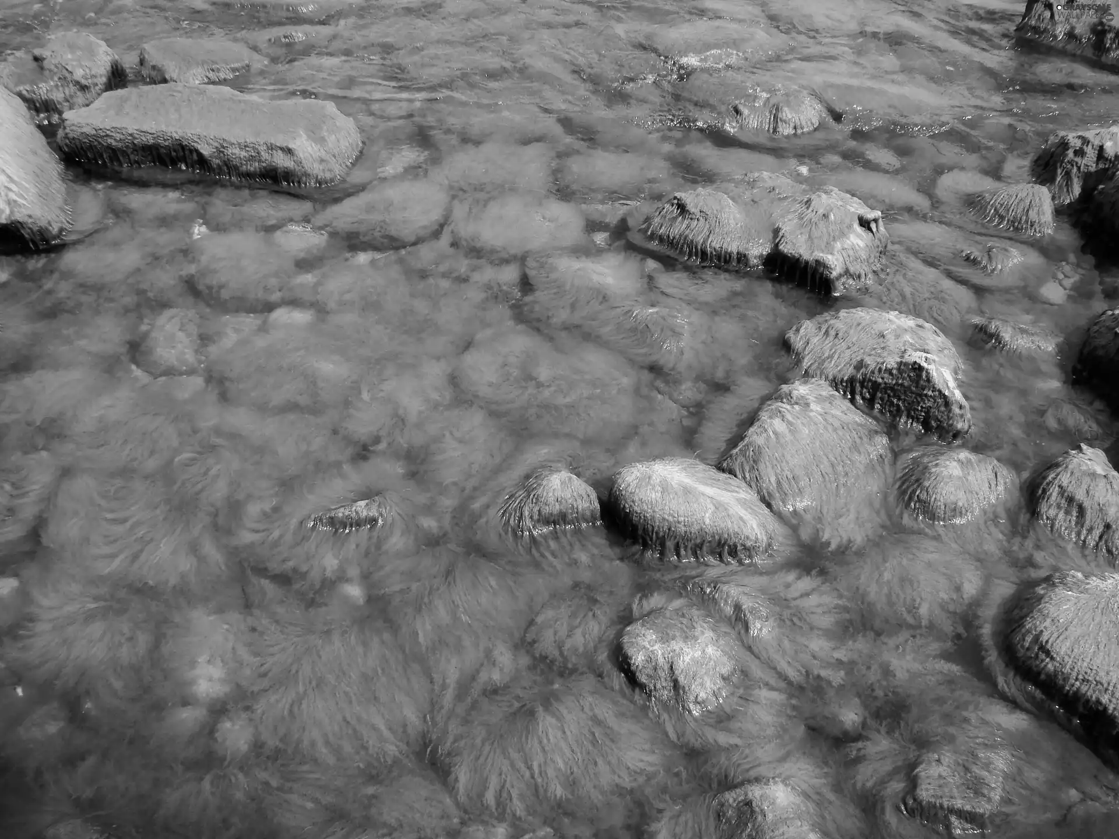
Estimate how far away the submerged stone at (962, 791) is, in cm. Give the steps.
Endpoints: (905, 794), (1004, 794)
Physical size ≈ 28.2 cm
Size in the image = 1004 − 905 = 99 px
Focal length ≈ 800 px
Distance = focal length × physical size / size in the image = 800 × 28.2 / 99 = 227.9 cm
